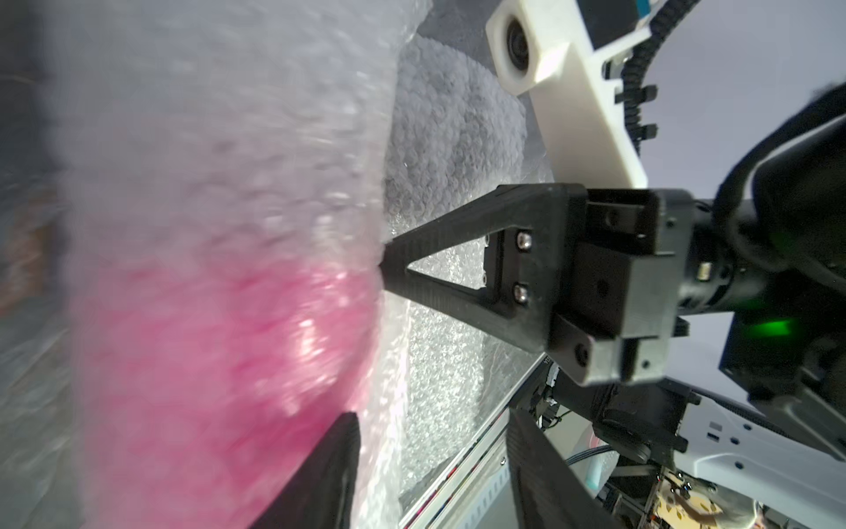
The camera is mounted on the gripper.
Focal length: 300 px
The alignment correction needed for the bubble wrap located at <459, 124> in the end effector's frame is 2.4cm to the right and 7.4cm up.
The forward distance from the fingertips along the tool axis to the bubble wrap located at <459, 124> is 16.2cm.
